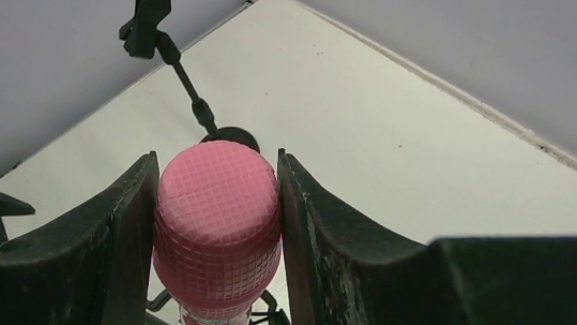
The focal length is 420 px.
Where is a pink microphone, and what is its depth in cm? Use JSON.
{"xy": [218, 223], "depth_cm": 11.7}
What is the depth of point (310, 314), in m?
0.085
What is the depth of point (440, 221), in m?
0.552
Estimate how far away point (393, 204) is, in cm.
58.2
